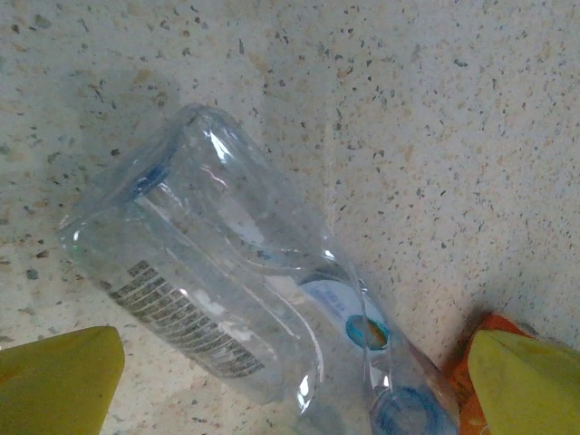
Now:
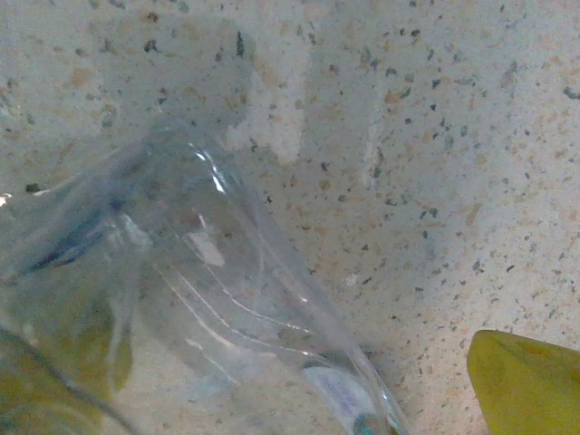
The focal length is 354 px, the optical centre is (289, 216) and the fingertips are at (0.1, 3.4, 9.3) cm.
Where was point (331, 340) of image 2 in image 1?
[323, 256]
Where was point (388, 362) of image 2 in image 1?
[367, 274]
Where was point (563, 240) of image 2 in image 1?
[476, 169]
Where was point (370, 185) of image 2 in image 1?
[335, 136]
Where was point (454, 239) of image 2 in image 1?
[399, 172]
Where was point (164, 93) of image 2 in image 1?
[196, 82]
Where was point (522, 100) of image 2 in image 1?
[428, 69]
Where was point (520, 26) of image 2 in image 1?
[417, 21]
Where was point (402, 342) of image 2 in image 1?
[375, 256]
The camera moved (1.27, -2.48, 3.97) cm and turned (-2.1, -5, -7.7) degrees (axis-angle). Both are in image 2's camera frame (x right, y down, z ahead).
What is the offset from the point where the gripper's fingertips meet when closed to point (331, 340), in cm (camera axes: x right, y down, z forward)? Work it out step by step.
In image 1: (323, 256)
Lens distortion: small
Without the rotation = (323, 256) rotated by (2.1, 5, 7.7) degrees = (349, 250)
Disparity in y = 250 - 340 = -90 px
Pixels from centre = 250 - 216 = 34 px
Depth = (focal length * move down - pixels from centre * move ahead) / disparity = (354 * (-2.48) - 34 * 3.97) / (-90) = (-877.92 - 134.98) / (-90) = -1012.9 / (-90) = 11.3 cm
Right of the camera = (x - centre x) * depth / focal length = (331 - 289) * 11.3 / 354 = 1.3 cm
Down from the camera = (y - centre y) * depth / focal length = (340 - 216) * 11.3 / 354 = 4.0 cm
From the fingertips = (right, down, depth) - fingertips = (1.3, 4.0, 11.3) - (0.1, 3.4, 9.3) = (1.2, 0.6, 2.0) cm
If I closed now, would that point be between the fingertips? maybe
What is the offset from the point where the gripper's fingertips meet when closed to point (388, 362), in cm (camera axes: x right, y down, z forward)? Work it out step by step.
In image 1: (367, 274)
Lens distortion: small
Without the rotation = (367, 274) rotated by (2.1, 5, 7.7) degrees = (392, 274)
Disparity in y = 274 - 362 = -88 px
Pixels from centre = 274 - 216 = 58 px
Depth = (focal length * move down - pixels from centre * move ahead) / disparity = (354 * (-2.48) - 58 * 3.97) / (-88) = (-877.92 - 230.26) / (-88) = -1108.18 / (-88) = 12.6 cm
Right of the camera = (x - centre x) * depth / focal length = (388 - 289) * 12.6 / 354 = 3.5 cm
Down from the camera = (y - centre y) * depth / focal length = (362 - 216) * 12.6 / 354 = 5.2 cm
From the fingertips = (right, down, depth) - fingertips = (3.5, 5.2, 12.6) - (0.1, 3.4, 9.3) = (3.4, 1.8, 3.3) cm
If I closed now, would that point be between the fingertips? no
